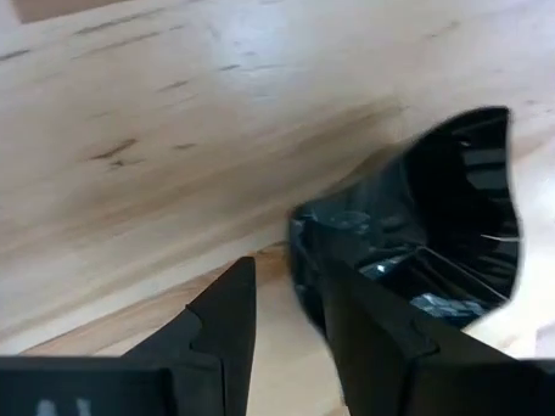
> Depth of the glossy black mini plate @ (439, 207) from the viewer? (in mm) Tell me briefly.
Estimated at 149 mm.
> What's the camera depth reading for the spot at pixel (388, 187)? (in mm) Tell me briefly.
Its depth is about 150 mm.
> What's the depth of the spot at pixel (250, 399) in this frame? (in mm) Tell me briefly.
Depth: 166 mm.
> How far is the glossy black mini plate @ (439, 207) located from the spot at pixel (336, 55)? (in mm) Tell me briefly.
Roughly 67 mm in a straight line.
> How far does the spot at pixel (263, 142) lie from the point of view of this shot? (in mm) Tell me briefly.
131 mm or so.
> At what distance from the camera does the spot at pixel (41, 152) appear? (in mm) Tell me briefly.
About 104 mm from the camera.
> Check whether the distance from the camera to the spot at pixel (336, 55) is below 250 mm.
yep
